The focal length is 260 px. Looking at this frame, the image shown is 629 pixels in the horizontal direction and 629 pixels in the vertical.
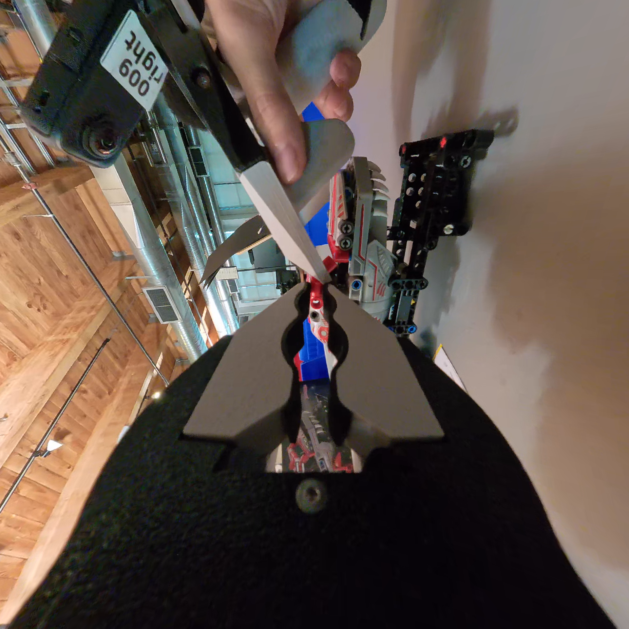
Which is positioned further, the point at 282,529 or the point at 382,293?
the point at 382,293

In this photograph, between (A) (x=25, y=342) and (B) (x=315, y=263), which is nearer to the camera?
(B) (x=315, y=263)

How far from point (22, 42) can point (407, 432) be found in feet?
14.92

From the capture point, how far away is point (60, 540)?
8.088 ft

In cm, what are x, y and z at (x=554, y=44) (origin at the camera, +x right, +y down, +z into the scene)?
(8.5, -9.5, 9.3)

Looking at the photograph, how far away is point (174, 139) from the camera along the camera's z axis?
4961 mm

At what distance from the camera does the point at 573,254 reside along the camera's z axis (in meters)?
0.10

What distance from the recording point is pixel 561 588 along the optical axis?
1.67 inches

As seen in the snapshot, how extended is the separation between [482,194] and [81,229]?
454.6 cm

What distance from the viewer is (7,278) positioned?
2430mm

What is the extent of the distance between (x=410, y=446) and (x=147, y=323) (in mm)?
5475

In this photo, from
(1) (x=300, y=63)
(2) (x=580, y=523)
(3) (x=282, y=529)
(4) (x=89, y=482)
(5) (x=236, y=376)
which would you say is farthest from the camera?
(4) (x=89, y=482)

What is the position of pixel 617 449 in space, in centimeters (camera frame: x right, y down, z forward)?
(10.1, 4.5, 8.8)

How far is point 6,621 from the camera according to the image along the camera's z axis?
6.887ft

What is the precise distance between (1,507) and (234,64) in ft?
11.93

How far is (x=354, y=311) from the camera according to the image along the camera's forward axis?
0.11 meters

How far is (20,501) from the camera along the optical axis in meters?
2.37
